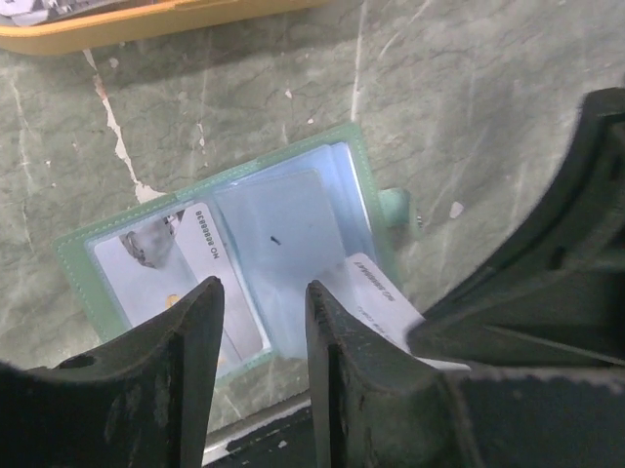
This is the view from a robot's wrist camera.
measured depth of the spot at pixel (27, 113): 17 centimetres
depth to the spot at pixel (362, 346): 9 centimetres
the spot at pixel (515, 361) z-depth: 17 centimetres
camera-to-spot at pixel (236, 94) distance: 20 centimetres
